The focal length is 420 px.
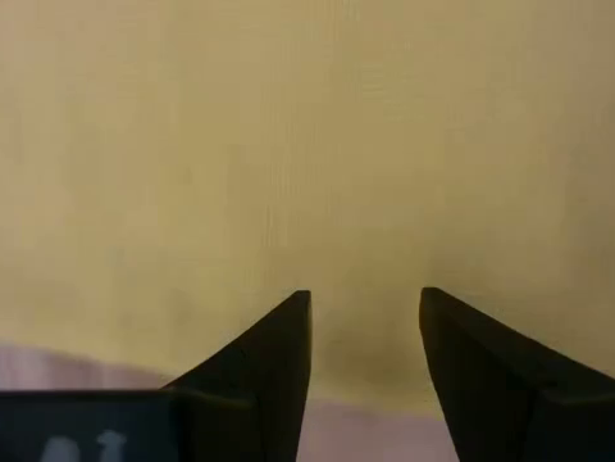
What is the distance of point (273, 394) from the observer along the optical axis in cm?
6.5

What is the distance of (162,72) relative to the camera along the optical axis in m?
0.14

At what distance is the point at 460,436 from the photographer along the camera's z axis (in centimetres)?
8.0

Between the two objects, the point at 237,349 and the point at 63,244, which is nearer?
the point at 237,349

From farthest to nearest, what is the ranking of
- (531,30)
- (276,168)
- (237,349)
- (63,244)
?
(63,244), (276,168), (531,30), (237,349)

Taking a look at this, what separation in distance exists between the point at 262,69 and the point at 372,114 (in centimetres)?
3.7

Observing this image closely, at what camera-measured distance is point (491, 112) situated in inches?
4.27

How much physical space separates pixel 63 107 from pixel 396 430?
0.16 m

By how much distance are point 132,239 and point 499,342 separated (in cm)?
13.0

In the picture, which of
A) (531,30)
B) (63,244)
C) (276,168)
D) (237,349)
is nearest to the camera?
(237,349)

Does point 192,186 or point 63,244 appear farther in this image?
point 63,244

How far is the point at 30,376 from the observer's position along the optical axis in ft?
0.61

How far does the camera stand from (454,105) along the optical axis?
0.11m

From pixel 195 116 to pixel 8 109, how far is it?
0.284 ft

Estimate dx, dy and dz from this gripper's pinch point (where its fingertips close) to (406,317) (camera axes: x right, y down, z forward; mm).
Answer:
(15, 6, 15)

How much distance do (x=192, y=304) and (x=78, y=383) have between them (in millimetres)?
72

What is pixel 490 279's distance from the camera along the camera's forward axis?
0.11 m

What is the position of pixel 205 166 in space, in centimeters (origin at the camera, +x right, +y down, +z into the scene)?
(-3.4, -2.1, 14.0)

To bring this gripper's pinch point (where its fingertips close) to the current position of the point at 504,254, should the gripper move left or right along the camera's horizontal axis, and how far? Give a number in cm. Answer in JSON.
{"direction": "right", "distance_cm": 4.0}

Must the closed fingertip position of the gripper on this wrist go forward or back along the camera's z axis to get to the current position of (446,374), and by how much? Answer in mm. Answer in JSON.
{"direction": "back", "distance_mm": 23}

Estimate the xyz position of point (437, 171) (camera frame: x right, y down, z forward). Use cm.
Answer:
(3.7, -1.7, 11.5)

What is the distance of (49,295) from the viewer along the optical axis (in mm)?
175

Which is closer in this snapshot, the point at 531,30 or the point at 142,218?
the point at 531,30

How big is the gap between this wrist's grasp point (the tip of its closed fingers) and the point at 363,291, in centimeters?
1.9

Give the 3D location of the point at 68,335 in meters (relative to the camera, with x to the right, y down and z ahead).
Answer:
(-0.099, 0.043, 0.174)

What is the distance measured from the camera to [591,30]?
0.10 m

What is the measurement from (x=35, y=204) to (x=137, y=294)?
58 millimetres
